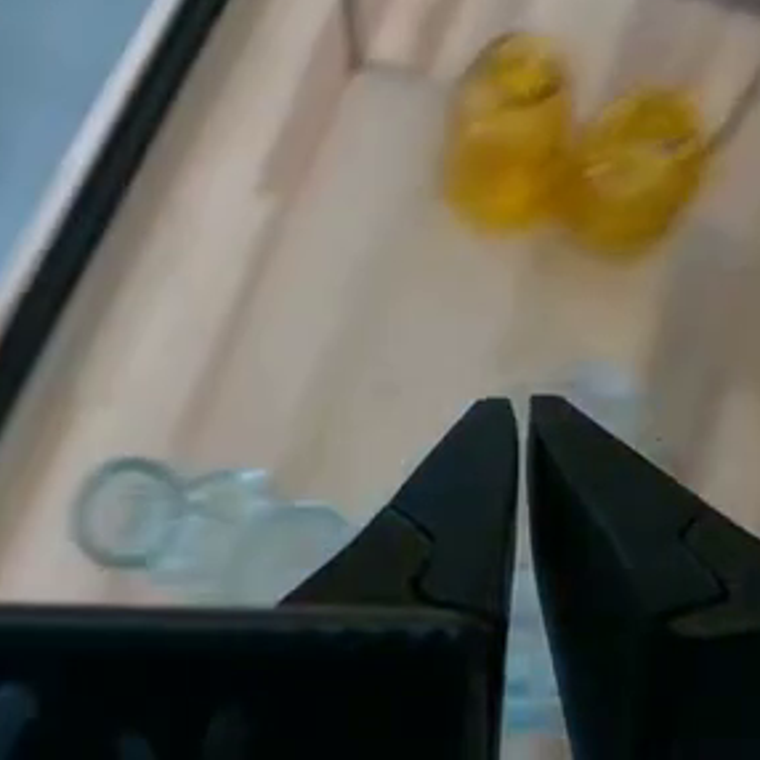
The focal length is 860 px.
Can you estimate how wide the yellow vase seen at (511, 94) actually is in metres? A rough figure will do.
Something like 0.05 meters.
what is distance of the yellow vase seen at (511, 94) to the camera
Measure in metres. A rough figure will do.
That's 0.36 meters.
